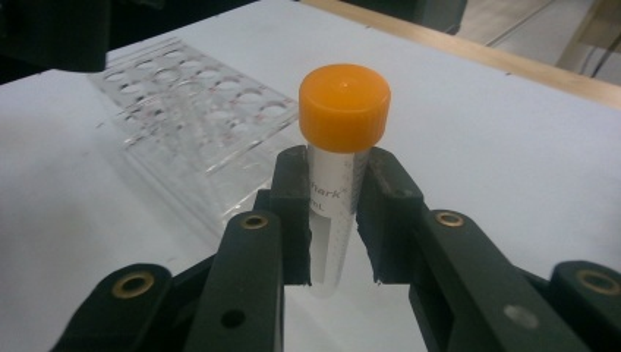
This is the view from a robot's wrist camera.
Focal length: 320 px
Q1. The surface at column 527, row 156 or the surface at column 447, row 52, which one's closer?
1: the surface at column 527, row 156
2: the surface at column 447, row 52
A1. 1: the surface at column 527, row 156

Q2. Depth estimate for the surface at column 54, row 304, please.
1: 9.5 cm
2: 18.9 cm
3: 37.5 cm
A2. 2: 18.9 cm

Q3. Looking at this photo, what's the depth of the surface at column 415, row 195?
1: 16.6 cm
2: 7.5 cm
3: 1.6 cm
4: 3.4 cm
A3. 2: 7.5 cm

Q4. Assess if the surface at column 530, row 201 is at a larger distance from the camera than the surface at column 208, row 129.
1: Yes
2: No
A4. 1: Yes

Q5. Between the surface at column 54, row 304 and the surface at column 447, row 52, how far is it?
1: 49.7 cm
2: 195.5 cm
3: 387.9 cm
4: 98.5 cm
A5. 1: 49.7 cm

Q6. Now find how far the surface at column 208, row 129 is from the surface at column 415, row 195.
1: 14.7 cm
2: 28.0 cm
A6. 1: 14.7 cm

